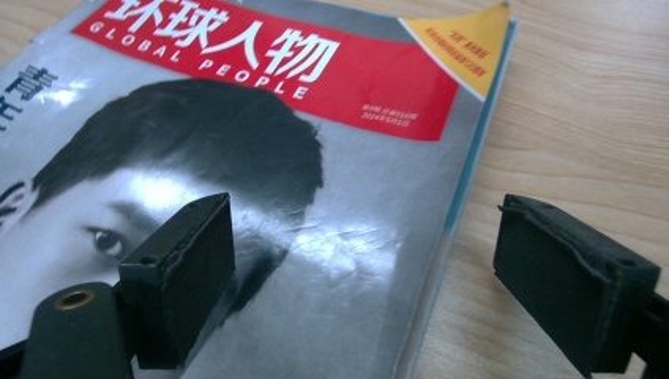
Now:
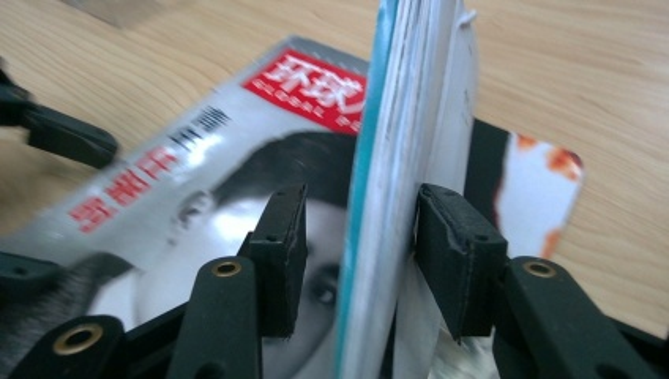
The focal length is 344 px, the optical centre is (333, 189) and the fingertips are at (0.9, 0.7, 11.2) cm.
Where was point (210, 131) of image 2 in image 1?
[30, 99]
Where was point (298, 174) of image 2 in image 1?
[148, 138]
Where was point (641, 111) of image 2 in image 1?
out of view
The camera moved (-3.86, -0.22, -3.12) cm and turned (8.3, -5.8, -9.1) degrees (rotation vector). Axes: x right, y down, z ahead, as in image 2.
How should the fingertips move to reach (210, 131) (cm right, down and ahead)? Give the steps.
Same point in image 1: (30, 99)
Lens distortion: small
Corrected for the turn = (30, 99) rotated by (-8.3, 5.8, 9.1) degrees = (107, 116)
Disparity in x = 107 - 210 = -103 px
Pixels from centre = 107 - 333 = -226 px
Depth = (focal length * move right - pixels from centre * move ahead) / disparity = (344 * (-3.86) - (-226) * (-3.12)) / (-103) = (-1327.84 - 705.12) / (-103) = -2032.96 / (-103) = 19.7 cm
Right of the camera = (x - centre x) * depth / focal length = (210 - 333) * 19.7 / 344 = -7.0 cm
Down from the camera = (y - centre y) * depth / focal length = (131 - 189) * 19.7 / 344 = -3.3 cm
From the fingertips = (right, down, depth) - fingertips = (-7.0, -3.3, 19.7) - (0.9, 0.7, 11.2) = (-7.9, -4.0, 8.5) cm
Between the fingers? no
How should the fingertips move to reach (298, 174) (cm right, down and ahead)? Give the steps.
Same point in image 1: (148, 138)
Lens distortion: small
Corrected for the turn = (148, 138) rotated by (-8.3, 5.8, 9.1) degrees = (199, 165)
Disparity in x = 199 - 298 = -99 px
Pixels from centre = 199 - 333 = -134 px
Depth = (focal length * move right - pixels from centre * move ahead) / disparity = (344 * (-3.86) - (-134) * (-3.12)) / (-99) = (-1327.84 - 418.08) / (-99) = -1745.92 / (-99) = 17.6 cm
Right of the camera = (x - centre x) * depth / focal length = (298 - 333) * 17.6 / 344 = -1.8 cm
Down from the camera = (y - centre y) * depth / focal length = (174 - 189) * 17.6 / 344 = -0.8 cm
From the fingertips = (right, down, depth) - fingertips = (-1.8, -0.8, 17.6) - (0.9, 0.7, 11.2) = (-2.7, -1.5, 6.4) cm
Between the fingers? no
